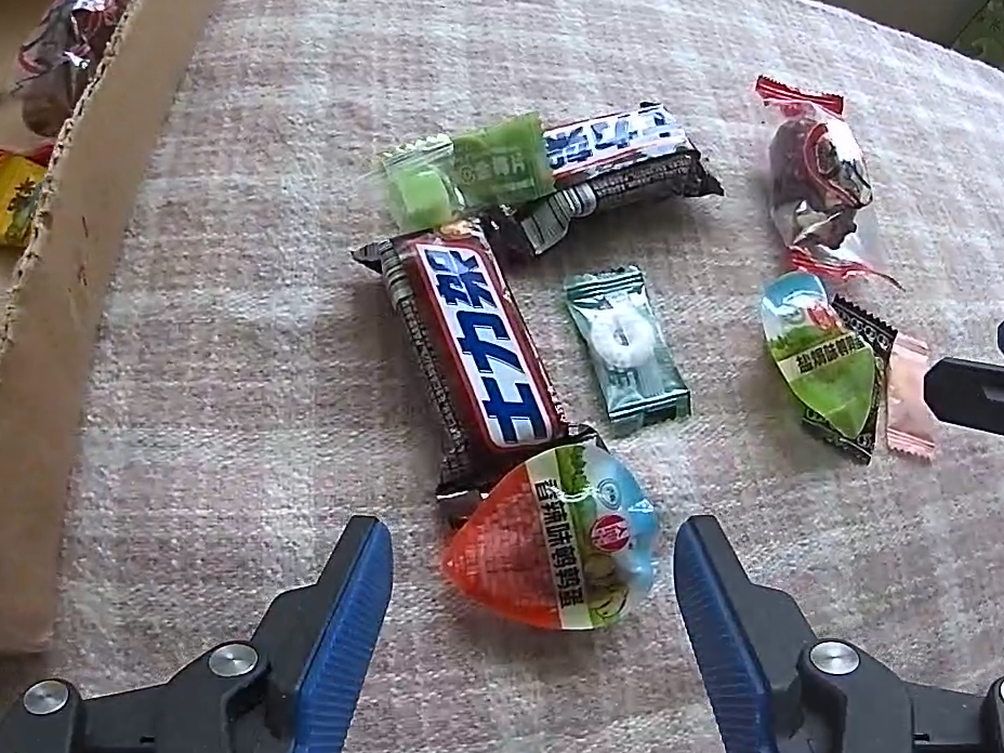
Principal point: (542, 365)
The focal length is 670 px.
Query: Tell me the coordinates of the orange quail-egg pack in the camera's frame of reference, where the axes are x forward, y right, z down, in metres.
Result: (0.140, 0.004, 0.040)
Query: Please provide the camera-relative position of the green candy as an (x, y, z) triple in metres, using the convention x forward, y right, z down.
Result: (0.180, -0.019, -0.055)
